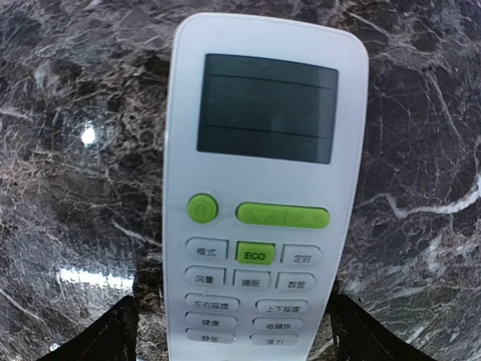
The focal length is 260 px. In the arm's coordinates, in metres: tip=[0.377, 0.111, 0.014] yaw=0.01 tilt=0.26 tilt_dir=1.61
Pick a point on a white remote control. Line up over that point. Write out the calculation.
White remote control: pixel (267, 93)
Where the gripper would land: (234, 311)
Error right in the picture ≈ 0.010 m
Error up in the picture ≈ 0.079 m
Picture right, in the arm's axes = (cos(yaw), sin(yaw)) = (cos(0.01), sin(0.01)) = (1.000, 0.010)
Picture up, in the arm's axes = (-sin(yaw), cos(yaw)) = (-0.010, 1.000)
Move = error right · picture right + error up · picture up = 0.010 · (1.000, 0.010) + 0.079 · (-0.010, 1.000) = (0.009, 0.079) m
Goal = tip + move = (0.377, 0.111) + (0.009, 0.079) = (0.386, 0.190) m
Distance to move = √(0.009² + 0.079²) = 0.080 m
Lined up before moving (within 0.02 m)? 0.080 ≥ 0.02, so no
